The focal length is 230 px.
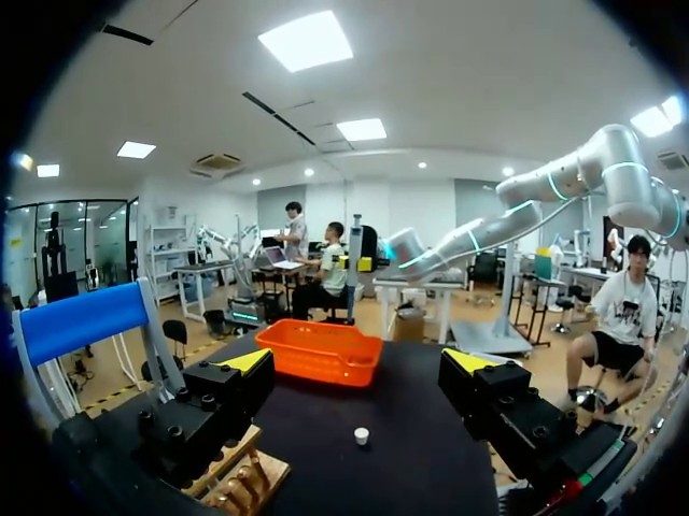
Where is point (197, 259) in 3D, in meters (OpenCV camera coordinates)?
(-3.409, -0.196, 4.097)

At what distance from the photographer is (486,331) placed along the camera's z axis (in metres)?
2.156

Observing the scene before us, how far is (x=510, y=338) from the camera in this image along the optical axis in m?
1.903

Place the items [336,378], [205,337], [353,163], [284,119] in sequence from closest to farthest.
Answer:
[336,378] < [205,337] < [284,119] < [353,163]

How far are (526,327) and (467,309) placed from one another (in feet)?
3.552

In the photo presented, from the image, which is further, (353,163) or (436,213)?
(436,213)

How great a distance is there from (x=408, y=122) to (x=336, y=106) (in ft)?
3.253

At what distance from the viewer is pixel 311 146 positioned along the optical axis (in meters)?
3.362

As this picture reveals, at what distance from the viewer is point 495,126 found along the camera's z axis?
219.3 centimetres

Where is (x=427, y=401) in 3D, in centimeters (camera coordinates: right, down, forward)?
(14.7, 27.0, 39.1)

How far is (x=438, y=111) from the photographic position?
2149mm

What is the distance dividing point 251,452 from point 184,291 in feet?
13.487

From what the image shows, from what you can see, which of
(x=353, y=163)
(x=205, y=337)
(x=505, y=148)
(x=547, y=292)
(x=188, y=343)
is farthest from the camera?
(x=353, y=163)

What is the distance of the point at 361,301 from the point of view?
3.784 meters

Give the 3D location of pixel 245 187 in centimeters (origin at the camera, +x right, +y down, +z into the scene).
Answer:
(-289.4, -215.3, 530.0)

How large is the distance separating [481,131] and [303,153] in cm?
296.7

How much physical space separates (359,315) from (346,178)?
3534 millimetres

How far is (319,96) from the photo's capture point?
1.916 m

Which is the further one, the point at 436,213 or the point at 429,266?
the point at 436,213

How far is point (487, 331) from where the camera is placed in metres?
2.155

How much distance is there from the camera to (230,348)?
58.3 cm

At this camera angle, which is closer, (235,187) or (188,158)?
(188,158)

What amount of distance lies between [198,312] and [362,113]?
12.188ft
